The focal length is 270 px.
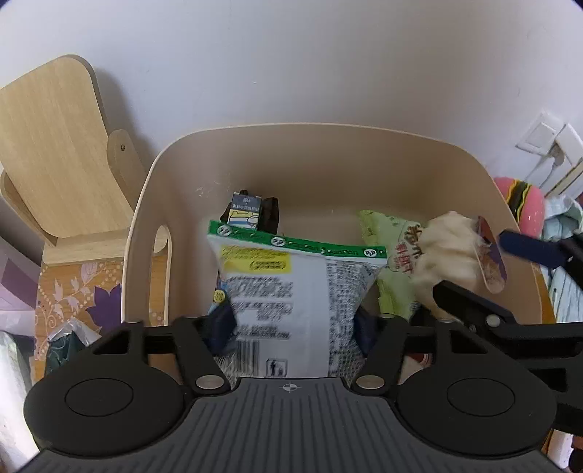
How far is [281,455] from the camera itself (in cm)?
3.9

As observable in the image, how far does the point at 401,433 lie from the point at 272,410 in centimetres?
2.9

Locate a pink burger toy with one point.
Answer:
(525, 197)

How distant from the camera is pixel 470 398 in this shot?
0.155ft

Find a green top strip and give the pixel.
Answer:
[298,244]

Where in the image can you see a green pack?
[398,282]

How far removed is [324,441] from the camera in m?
0.043

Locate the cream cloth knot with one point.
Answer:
[448, 255]

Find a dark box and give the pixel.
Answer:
(251, 215)

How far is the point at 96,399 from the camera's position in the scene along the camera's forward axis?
4.4 cm

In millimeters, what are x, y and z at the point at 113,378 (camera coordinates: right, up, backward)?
(-48, -36, -53)

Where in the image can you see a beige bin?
(328, 153)

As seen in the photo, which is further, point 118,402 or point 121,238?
point 121,238

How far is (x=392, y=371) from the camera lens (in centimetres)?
6.4

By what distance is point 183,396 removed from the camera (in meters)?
0.055

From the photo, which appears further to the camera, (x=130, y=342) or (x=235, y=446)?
(x=130, y=342)

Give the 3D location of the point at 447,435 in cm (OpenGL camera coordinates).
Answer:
(3.2, -4.0, -3.9)

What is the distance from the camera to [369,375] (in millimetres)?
63

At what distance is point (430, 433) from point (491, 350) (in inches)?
1.69

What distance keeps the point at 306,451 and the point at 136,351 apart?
0.195ft

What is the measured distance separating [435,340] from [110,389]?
99 millimetres

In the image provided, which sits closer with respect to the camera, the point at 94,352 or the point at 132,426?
the point at 132,426

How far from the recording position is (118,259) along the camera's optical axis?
0.245 m
